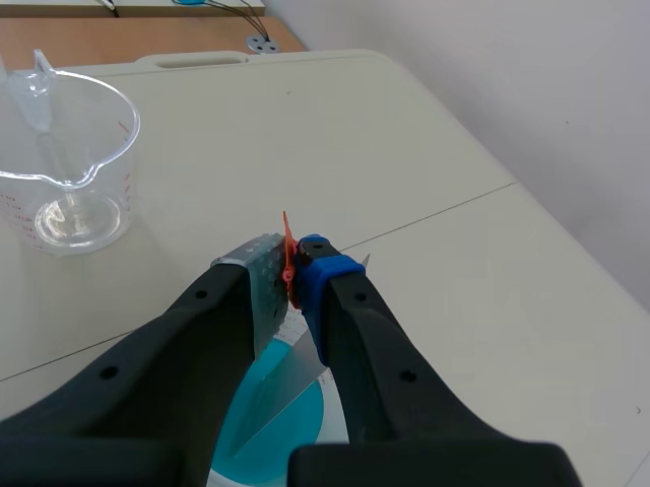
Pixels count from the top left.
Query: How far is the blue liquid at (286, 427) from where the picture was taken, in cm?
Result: The camera is separated from the blue liquid at (286, 427) by 22.1 centimetres.
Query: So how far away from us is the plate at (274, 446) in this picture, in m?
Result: Relative to the camera, the plate at (274, 446) sits at a depth of 0.213 metres.
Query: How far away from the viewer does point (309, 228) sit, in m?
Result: Along the camera's viewing axis, point (309, 228) is 0.333 metres out.
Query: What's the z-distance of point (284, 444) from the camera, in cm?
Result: Point (284, 444) is at a depth of 21.5 centimetres.
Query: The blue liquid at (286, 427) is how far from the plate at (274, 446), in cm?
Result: The vector from the plate at (274, 446) to the blue liquid at (286, 427) has a length of 1.2 centimetres.
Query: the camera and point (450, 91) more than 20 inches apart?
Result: Yep.
